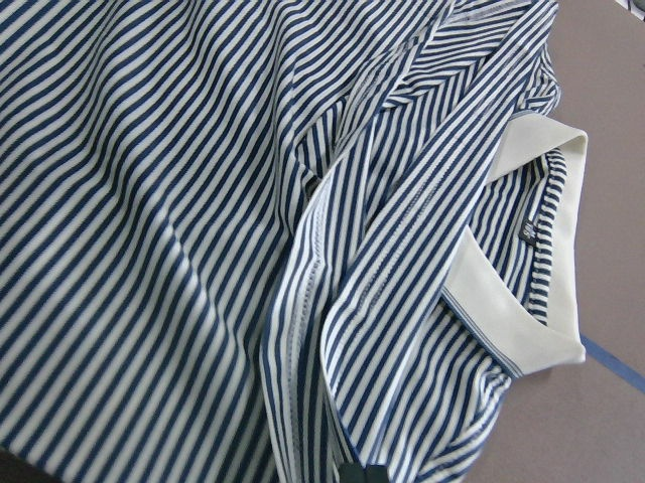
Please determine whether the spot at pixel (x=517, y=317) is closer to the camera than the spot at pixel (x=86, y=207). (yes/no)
no

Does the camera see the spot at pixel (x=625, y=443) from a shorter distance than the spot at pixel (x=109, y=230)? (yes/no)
no

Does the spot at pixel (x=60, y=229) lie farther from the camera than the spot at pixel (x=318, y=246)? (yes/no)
no

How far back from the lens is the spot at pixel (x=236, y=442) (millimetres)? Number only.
183

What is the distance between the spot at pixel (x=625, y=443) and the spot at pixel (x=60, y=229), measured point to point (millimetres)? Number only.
301

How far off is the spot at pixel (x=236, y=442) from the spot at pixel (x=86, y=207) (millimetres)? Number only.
118

